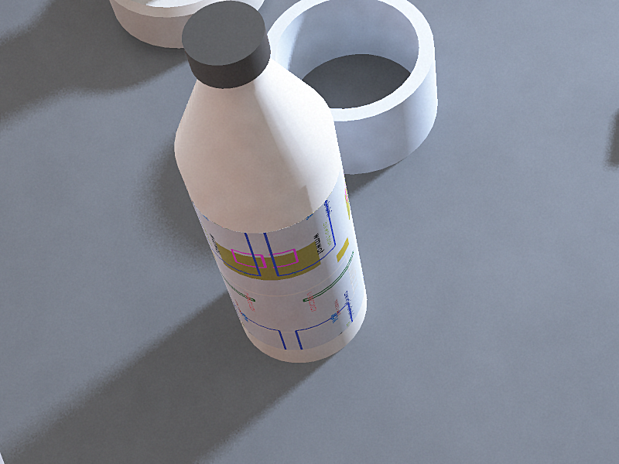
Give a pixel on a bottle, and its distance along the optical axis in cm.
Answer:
(268, 189), 43.9 cm

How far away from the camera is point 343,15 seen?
0.634m

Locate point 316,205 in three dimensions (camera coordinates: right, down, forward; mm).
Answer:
(3, -11, 460)

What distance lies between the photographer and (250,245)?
46.9cm

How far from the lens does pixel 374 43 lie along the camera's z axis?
651 millimetres

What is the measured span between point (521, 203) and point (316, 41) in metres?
0.149

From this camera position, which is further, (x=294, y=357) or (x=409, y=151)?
(x=409, y=151)

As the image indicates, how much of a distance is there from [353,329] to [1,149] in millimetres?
241

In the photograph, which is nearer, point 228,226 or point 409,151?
point 228,226

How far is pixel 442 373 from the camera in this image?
0.552 meters

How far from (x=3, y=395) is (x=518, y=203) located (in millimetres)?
281

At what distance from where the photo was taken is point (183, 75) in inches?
26.42

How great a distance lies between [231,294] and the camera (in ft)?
1.749

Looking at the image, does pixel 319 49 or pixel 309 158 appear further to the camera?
pixel 319 49

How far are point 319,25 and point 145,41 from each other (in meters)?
0.113

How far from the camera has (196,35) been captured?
40.6cm

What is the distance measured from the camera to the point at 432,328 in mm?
565

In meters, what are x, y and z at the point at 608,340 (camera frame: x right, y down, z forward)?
(0.144, 0.052, 0.550)
